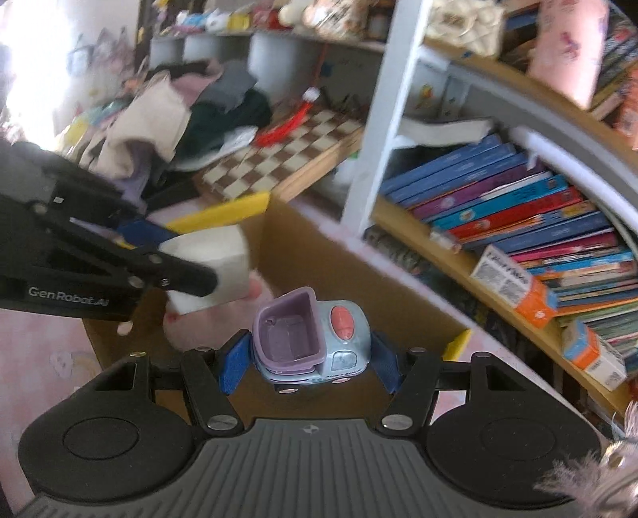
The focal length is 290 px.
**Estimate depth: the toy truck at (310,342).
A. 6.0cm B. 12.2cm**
B

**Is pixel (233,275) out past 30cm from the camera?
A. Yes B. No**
B

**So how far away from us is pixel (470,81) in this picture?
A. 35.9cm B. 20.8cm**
A

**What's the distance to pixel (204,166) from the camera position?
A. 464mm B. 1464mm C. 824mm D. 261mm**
A

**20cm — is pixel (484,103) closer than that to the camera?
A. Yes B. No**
B

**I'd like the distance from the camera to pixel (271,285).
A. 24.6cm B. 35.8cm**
B

